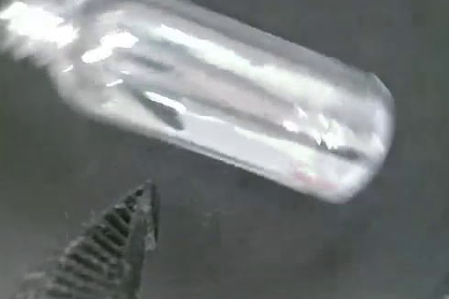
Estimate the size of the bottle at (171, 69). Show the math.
True span ≈ 14.4 cm
Endpoints: (0, 5), (386, 150)
Span in the image = sqrt((386 - 0)^2 + (150 - 5)^2) = 412 px
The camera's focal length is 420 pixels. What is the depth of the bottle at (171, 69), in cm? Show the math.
Distance from the camera = focal length * true span / span in the image = 420 * 14.4 / 412 = 14.7 cm
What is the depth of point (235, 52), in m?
0.141
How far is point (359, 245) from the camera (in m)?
0.176
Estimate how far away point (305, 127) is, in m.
0.153
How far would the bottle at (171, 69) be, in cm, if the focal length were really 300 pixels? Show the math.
Distance from the camera = focal length * true span / span in the image = 300 * 14.4 / 412 = 10.5 cm
